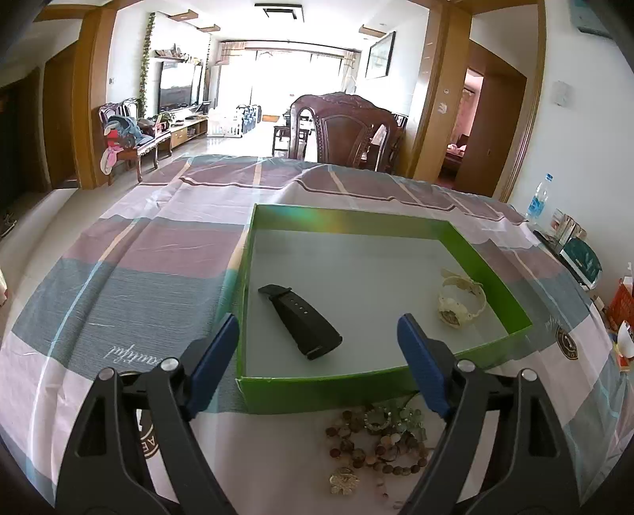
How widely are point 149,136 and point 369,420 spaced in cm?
340.1

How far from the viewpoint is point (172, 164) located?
0.541 m

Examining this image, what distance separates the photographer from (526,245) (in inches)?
20.26

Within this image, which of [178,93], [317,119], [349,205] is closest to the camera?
[349,205]

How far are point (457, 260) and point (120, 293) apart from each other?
1.444 ft

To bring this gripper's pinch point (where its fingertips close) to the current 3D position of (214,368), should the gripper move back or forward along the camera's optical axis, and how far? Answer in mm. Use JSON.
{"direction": "back", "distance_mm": 51}

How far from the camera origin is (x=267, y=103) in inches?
185.54

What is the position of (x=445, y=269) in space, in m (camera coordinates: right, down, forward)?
(0.162, 0.022, 0.276)

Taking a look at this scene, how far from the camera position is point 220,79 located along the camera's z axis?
13.693ft

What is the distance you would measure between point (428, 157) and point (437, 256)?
2121mm

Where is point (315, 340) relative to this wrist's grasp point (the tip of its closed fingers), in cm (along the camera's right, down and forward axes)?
(-0.1, 3.5, 5.4)

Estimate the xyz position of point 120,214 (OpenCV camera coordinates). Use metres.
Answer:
(-0.359, -0.067, 0.334)

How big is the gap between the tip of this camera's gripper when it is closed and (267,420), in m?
0.105

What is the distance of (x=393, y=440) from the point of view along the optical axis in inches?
5.44

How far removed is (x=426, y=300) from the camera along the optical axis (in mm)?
285

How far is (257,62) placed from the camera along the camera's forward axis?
4.117m

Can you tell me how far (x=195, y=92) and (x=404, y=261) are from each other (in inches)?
214.49

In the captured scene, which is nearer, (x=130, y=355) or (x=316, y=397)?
(x=316, y=397)

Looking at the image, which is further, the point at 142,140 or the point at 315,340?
the point at 142,140

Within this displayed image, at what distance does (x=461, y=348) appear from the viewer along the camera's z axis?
22.5 centimetres

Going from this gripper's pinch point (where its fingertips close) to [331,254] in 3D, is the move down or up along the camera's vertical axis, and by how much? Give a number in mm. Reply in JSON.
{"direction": "up", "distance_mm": 30}

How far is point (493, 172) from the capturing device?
7.518 feet

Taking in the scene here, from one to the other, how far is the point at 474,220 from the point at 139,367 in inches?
28.96

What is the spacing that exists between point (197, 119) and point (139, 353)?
189.41 inches

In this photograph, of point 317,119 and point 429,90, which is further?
point 429,90

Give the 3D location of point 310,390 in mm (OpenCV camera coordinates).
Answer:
(-4, 84, 130)

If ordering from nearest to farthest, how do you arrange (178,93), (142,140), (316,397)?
(316,397), (142,140), (178,93)
